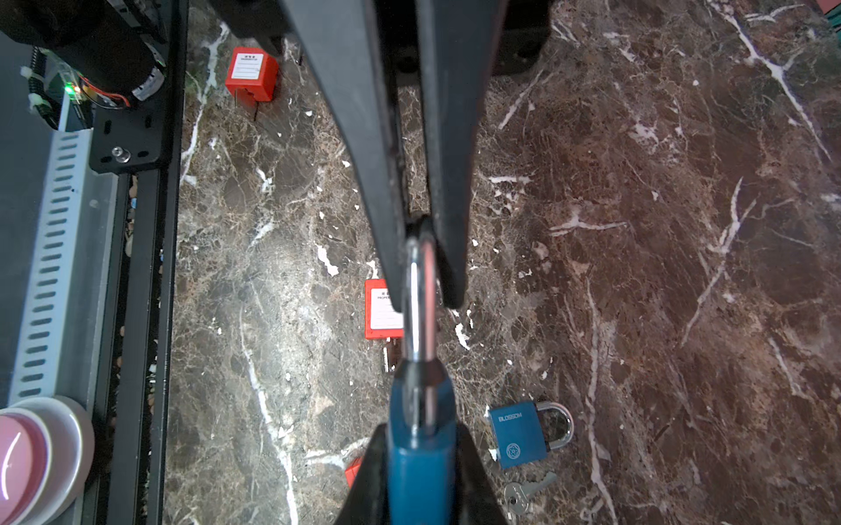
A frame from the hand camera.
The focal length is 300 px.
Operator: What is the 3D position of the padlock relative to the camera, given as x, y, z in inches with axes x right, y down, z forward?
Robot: [3.1, 4.8, 8.6]
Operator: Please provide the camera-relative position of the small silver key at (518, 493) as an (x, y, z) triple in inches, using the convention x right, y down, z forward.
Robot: [3.0, 6.2, 8.7]
